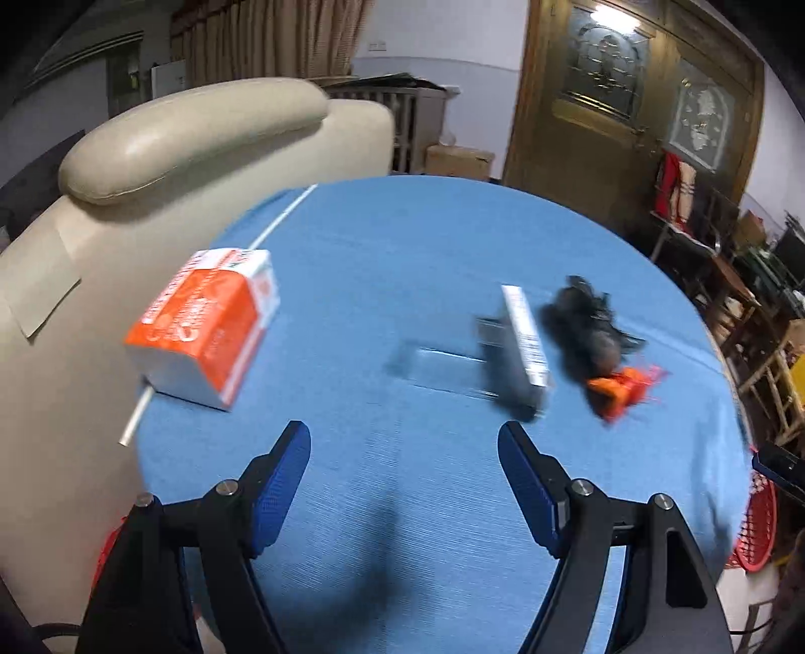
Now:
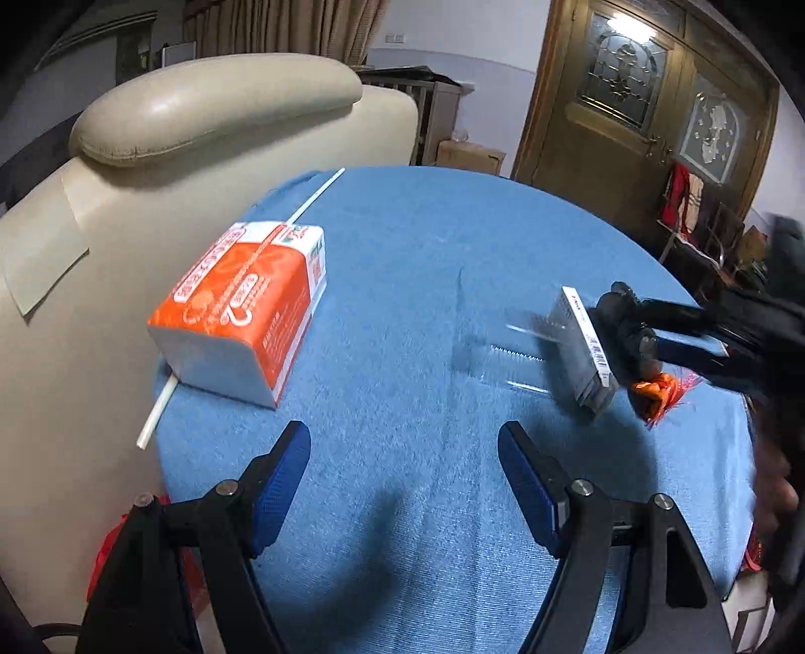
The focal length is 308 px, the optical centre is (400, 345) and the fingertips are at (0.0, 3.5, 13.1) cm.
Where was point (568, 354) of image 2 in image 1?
[510, 353]
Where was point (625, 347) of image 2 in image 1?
[580, 343]
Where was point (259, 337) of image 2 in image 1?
[203, 351]
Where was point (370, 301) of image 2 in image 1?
[317, 312]
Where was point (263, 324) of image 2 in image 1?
[206, 339]
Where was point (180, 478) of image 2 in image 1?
[155, 471]
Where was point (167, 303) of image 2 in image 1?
[137, 324]
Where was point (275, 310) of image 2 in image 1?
[217, 327]
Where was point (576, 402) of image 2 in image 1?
[516, 401]
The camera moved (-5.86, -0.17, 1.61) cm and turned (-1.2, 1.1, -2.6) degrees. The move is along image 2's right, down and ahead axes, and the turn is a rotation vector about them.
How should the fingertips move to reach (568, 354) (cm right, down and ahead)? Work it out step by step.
Same point in image 1: (510, 353)
Lens distortion: too large to triangulate
Depth ≈ 25.4 cm
Right of the camera ≈ 15.4 cm
Down from the camera ≈ 0.8 cm
Offset = (right, down, depth) − fingertips = (15.4, 0.8, 25.4) − (0.0, 3.5, 13.1) = (15.4, -2.7, 12.3) cm
Would the fingertips close on that exact spot? no
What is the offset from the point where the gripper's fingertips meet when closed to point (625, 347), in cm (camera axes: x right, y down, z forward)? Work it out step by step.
Same point in image 1: (580, 343)
Lens distortion: too large to triangulate
Depth ≈ 24.9 cm
Right of the camera ≈ 22.5 cm
Down from the camera ≈ 0.3 cm
Offset = (right, down, depth) − fingertips = (22.5, 0.3, 24.9) − (0.0, 3.5, 13.1) = (22.5, -3.2, 11.8) cm
Would the fingertips close on that exact spot? no
